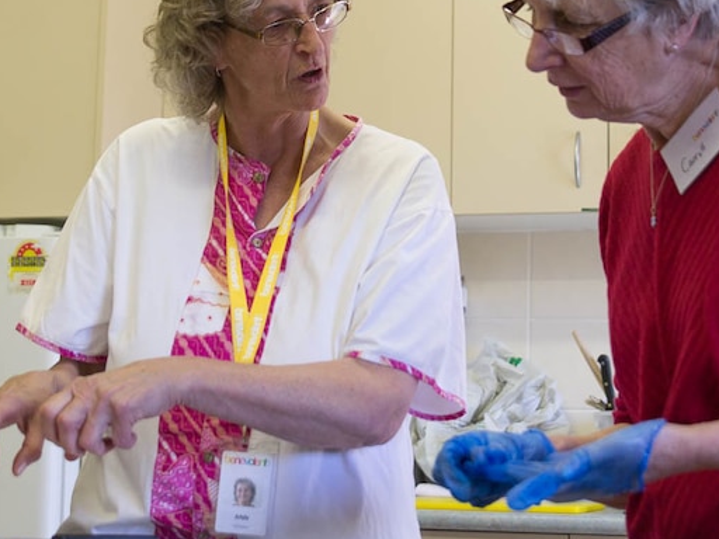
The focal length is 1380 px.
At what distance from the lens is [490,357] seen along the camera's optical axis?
3.26 metres

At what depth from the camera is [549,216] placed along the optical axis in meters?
3.19

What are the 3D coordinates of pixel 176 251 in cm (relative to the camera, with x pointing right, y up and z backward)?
(-21, 2, -156)

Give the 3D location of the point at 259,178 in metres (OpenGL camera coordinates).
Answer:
(-0.12, 0.11, -1.63)

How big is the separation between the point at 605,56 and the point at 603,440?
35 cm

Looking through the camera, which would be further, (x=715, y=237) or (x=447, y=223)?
(x=447, y=223)

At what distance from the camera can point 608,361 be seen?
128 inches

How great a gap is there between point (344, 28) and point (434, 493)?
110 centimetres

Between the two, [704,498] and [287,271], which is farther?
[287,271]

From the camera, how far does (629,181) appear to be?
1.40m

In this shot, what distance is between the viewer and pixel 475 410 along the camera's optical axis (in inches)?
124

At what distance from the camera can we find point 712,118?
119 centimetres

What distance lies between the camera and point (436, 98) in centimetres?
320

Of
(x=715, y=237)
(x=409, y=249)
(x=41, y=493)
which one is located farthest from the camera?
(x=41, y=493)

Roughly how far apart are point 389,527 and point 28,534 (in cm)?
168

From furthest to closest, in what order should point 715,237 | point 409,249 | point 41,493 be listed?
point 41,493
point 409,249
point 715,237

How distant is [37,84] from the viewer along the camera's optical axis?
332 centimetres

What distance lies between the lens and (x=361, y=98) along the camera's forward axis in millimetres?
3256

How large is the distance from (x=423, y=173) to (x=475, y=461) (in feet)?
1.61

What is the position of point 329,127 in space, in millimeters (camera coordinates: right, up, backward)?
(-37, 172, -1670)

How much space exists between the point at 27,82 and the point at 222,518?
85.0 inches

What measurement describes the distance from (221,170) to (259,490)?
415 mm
